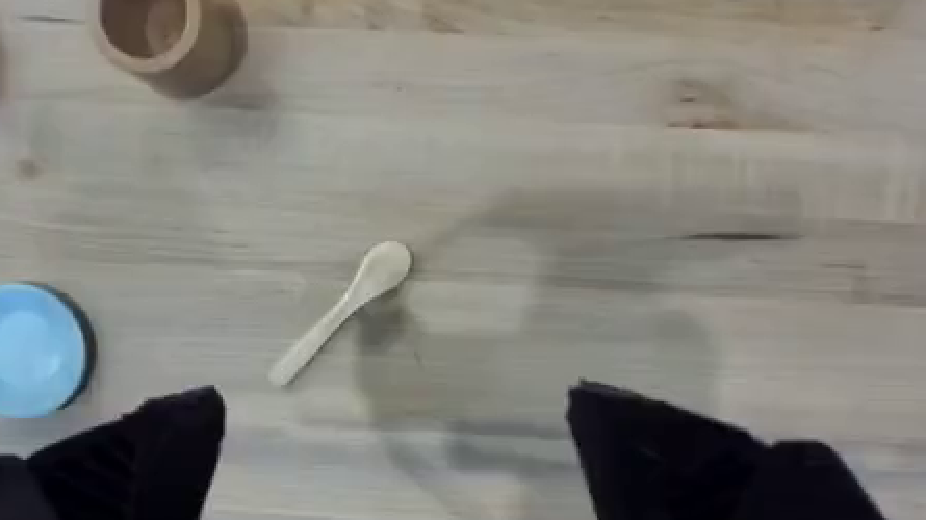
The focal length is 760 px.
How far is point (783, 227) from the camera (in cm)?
42.3
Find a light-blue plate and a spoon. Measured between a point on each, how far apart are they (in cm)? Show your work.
Light-blue plate: pixel (21, 331), depth ≈ 44.9 cm
Spoon: pixel (388, 263), depth ≈ 43.4 cm
Offset across the image ≈ 21.9 cm
Depth offset = 44.9 − 43.4 = 1.5 cm
Straight-line distance = √(offset across the image² + depth offset²) = √(21.9² + 1.5²) = 22.0 cm
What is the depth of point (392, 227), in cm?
43.4
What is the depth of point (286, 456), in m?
0.453
